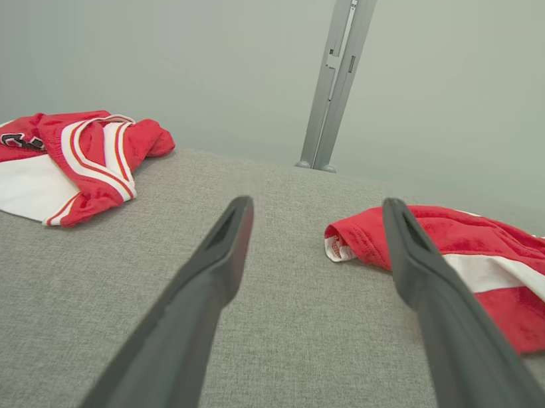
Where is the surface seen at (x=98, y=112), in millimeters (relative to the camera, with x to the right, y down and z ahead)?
(-235, -126, 460)

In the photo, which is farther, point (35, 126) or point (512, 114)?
point (512, 114)

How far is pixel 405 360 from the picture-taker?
0.223m

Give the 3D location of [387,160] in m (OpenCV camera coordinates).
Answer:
(0.284, -0.109, 0.776)

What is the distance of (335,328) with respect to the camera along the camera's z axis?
237 millimetres

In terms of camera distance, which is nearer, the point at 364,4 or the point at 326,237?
the point at 326,237

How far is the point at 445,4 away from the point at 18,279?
77.1 cm

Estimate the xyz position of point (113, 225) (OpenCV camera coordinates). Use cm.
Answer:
(-13.7, 1.8, 29.8)

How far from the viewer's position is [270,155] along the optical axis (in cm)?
78.6

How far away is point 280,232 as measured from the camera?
0.319 meters

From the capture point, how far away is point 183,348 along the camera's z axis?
65 mm

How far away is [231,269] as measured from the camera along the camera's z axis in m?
0.084

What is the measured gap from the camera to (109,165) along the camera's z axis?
0.336 meters

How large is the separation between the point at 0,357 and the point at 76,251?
87mm

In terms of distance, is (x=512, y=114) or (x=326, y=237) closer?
(x=326, y=237)

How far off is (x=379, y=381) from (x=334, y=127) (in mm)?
610

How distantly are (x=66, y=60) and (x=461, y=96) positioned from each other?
2.799 feet

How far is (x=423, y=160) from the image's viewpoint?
770mm

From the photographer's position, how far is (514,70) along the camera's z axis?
25.47 inches

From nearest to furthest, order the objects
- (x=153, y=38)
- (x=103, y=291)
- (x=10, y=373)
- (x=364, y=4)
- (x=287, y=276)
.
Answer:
(x=10, y=373) < (x=103, y=291) < (x=287, y=276) < (x=364, y=4) < (x=153, y=38)

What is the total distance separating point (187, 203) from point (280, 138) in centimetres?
46.1

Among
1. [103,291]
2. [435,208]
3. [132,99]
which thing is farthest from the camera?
[132,99]

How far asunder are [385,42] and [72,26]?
2.063 ft
